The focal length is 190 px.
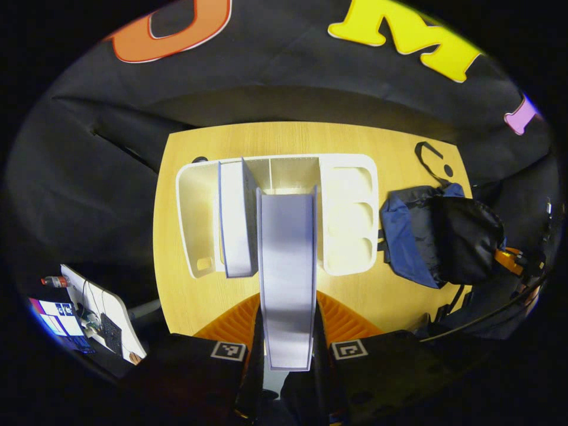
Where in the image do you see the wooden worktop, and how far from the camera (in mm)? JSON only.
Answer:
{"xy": [197, 296], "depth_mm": 442}

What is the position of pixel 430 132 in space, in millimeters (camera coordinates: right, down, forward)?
(528, -335, 473)

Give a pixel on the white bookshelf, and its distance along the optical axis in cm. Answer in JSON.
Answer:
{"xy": [348, 216], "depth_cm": 31.1}

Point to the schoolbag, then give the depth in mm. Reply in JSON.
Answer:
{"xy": [433, 236], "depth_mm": 453}

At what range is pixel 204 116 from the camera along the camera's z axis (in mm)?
476

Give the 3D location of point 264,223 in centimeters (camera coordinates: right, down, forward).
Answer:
(-1.2, 0.7, 11.4)

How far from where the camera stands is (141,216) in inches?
32.68

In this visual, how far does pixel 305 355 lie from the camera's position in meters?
0.103

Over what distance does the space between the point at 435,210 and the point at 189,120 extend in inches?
32.96

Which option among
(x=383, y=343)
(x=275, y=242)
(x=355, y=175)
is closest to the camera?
(x=383, y=343)

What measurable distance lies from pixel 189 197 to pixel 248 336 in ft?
1.111

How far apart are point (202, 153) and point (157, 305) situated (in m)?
1.169

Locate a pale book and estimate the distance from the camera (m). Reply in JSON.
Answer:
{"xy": [288, 266], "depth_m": 0.112}

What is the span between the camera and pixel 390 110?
41.1cm

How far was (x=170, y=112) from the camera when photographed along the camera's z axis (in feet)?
1.387

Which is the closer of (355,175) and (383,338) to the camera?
(383,338)

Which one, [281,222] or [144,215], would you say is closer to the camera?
[281,222]

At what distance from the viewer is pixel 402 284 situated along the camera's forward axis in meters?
0.455

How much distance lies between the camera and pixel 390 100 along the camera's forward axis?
0.361 m

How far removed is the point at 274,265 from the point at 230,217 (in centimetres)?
14.3

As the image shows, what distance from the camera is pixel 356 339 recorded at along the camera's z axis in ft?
0.208
